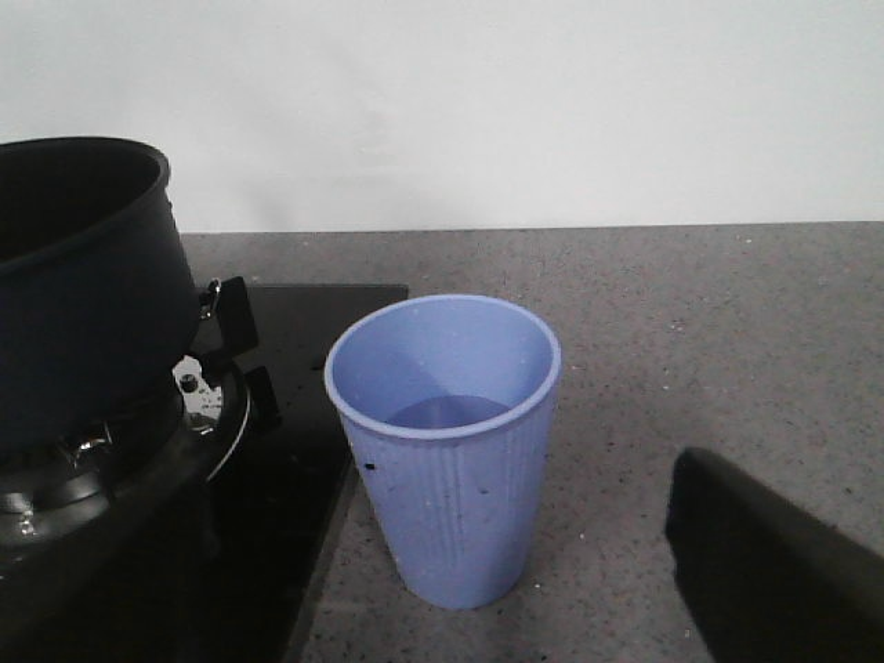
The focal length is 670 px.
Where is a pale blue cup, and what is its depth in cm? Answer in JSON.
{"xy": [450, 442], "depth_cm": 20.5}
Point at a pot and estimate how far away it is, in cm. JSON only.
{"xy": [76, 283], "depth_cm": 25.5}
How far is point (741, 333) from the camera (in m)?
0.413
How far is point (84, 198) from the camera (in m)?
0.374
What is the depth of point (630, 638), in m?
0.255
